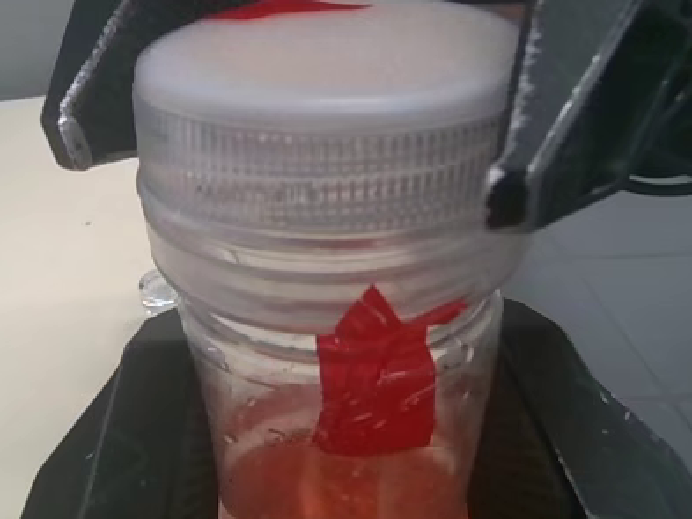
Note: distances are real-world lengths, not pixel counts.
Measured point to point, the point at column 106, row 402 and the point at column 198, row 331 are 1.1 centimetres apart.
Measured point to point, the point at column 213, row 417 and the point at column 462, row 296 are 2.7 centimetres apart.
Measured point to point, the point at column 55, row 104 and the point at column 103, row 416 are 3.0 centimetres apart.
From where the picture was taken, the point at column 213, row 417 is about 6.8 centimetres away.
